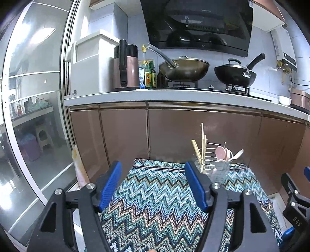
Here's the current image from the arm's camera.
**Question:** dist the cloth at [155, 203] to the holder at [215, 170] in m?
**Answer:** 0.232 meters

**Question:** is the cloth at [155, 203] closer than 0.8 meters to the camera
True or false?
**Answer:** true

**Question:** Please tell me the depth of the holder at [215, 170] as seen from the camera. (in m)
**Answer:** 0.355 meters

**Question:** camera distance: pixel [83, 90] less than pixel [120, 44]? True or false?
**Answer:** false

**Question:** Is pixel [82, 150] located more distant from the camera compared to pixel [154, 201]? True or false?
**Answer:** true

**Question:** In this picture, how far from the camera is pixel [128, 43] in m?
**Answer:** 0.901 meters

**Question:** How much further away from here is pixel [137, 120] than pixel [204, 189] in m?
**Answer:** 0.464 meters

